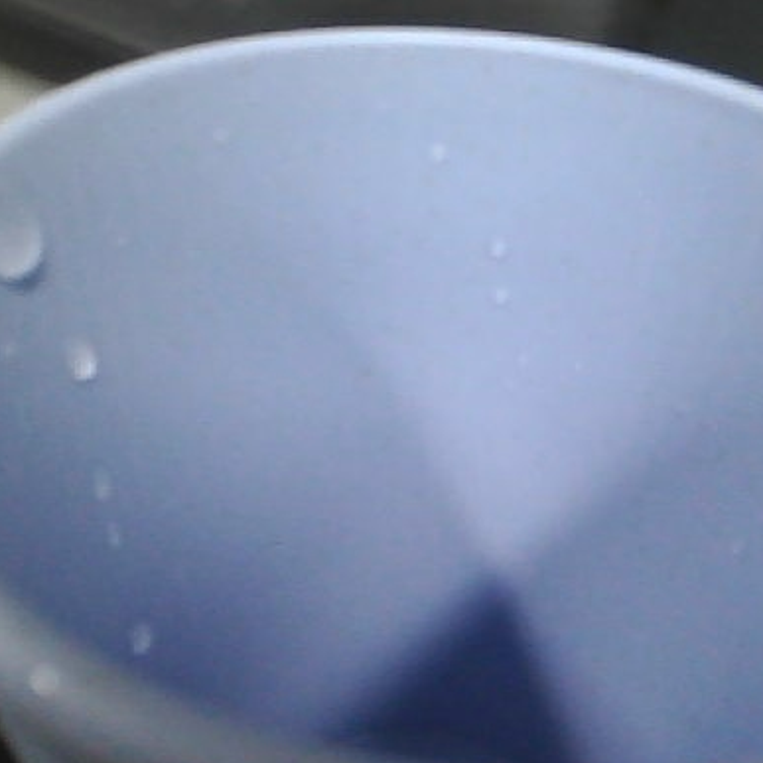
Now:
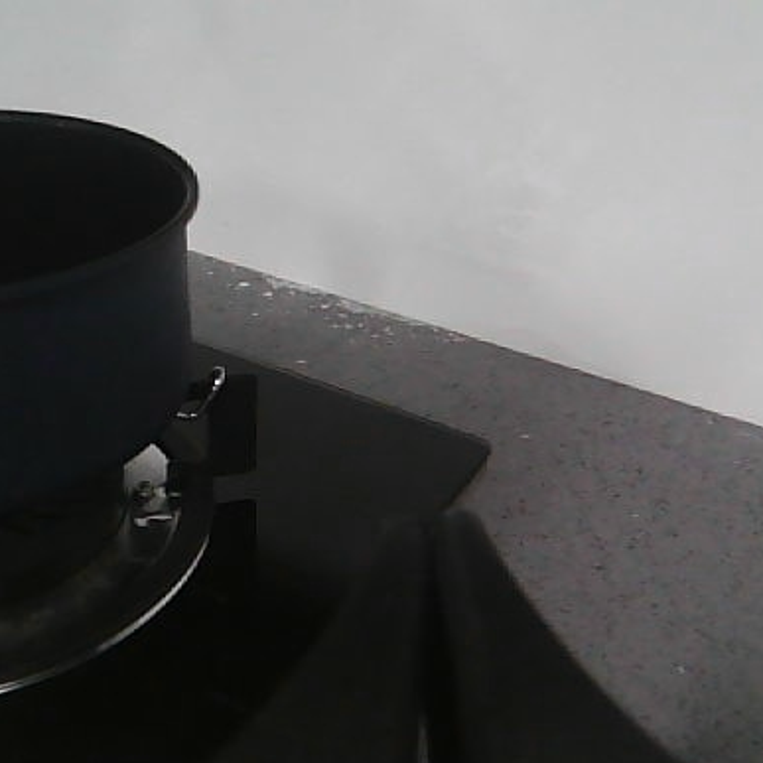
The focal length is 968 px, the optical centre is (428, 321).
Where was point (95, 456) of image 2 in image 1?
out of view
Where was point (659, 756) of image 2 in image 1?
on the gripper
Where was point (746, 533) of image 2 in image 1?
out of view
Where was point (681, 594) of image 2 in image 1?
out of view
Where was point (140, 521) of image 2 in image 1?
out of view
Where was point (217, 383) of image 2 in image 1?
out of view
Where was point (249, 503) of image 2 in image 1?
out of view
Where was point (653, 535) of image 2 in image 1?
out of view
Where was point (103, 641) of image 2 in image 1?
out of view
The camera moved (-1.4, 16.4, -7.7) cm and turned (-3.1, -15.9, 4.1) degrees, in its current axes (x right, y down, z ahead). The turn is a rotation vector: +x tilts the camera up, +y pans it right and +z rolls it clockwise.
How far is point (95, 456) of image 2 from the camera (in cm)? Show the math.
Same point in image 1: out of view, so can't triangulate
Estimated depth ≈ 31.4 cm
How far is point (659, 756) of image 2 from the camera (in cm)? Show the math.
Same point in image 1: it moves with the camera, so can't triangulate
Estimated depth ≈ 6.7 cm
